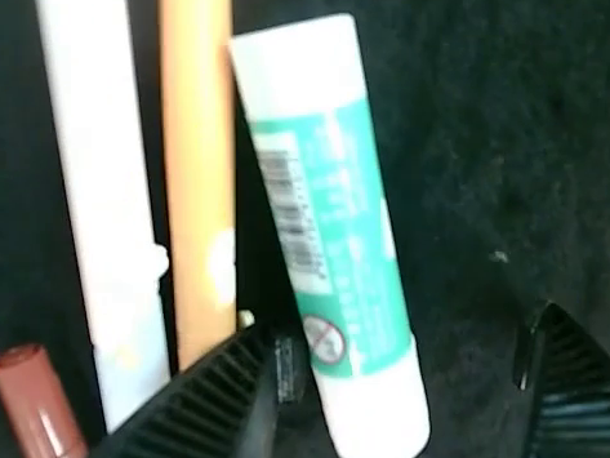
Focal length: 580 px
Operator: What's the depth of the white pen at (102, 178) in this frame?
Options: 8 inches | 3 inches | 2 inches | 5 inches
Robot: 5 inches
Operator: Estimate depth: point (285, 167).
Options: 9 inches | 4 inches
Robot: 4 inches
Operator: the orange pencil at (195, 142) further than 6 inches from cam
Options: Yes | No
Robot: No
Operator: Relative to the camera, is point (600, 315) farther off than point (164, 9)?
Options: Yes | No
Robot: Yes
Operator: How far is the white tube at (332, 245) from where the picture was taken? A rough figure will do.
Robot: 4 inches
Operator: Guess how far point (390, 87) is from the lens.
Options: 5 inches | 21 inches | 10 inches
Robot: 5 inches
